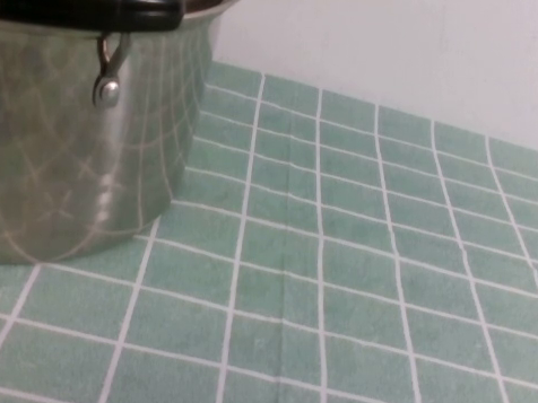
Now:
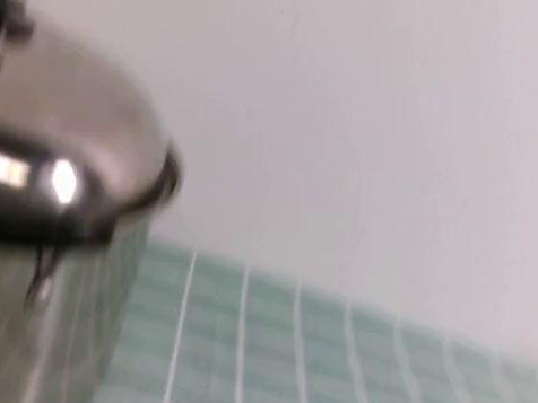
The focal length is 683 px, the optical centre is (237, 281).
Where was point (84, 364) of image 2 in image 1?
[157, 170]
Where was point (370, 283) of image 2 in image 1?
[456, 96]
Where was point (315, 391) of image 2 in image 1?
[398, 205]
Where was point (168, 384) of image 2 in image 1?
[244, 200]
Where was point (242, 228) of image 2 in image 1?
[314, 42]
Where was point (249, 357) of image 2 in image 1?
[326, 174]
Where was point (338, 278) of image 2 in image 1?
[421, 92]
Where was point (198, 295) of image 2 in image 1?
[270, 116]
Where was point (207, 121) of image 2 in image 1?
out of view
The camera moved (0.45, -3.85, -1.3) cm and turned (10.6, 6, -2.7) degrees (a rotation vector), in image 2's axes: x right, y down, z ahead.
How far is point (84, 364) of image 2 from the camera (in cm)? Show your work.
Match in image 1: (157, 170)
Lens distortion: small
Without the rotation = (157, 170) rotated by (-10.6, -6, 2.7) degrees = (87, 291)
Disparity in y = 291 - 364 = -73 px
Pixels from centre = 291 - 281 = 10 px
Depth = (focal length × move down - pixels from centre × move ahead) / disparity = (683 × (-3.85) - 10 × (-1.3)) / (-73) = (-2629.55 - (-13)) / (-73) = -2616.55 / (-73) = 35.8 cm
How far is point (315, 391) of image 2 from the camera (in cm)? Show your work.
Match in image 1: (398, 205)
Lens distortion: small
Without the rotation = (398, 205) rotated by (-10.6, -6, 2.7) degrees = (324, 338)
Disparity in y = 338 - 391 = -53 px
Pixels from centre = 338 - 281 = 57 px
Depth = (focal length × move down - pixels from centre × move ahead) / disparity = (683 × (-3.85) - 57 × (-1.3)) / (-53) = (-2629.55 - (-74.1)) / (-53) = -2555.45 / (-53) = 48.2 cm
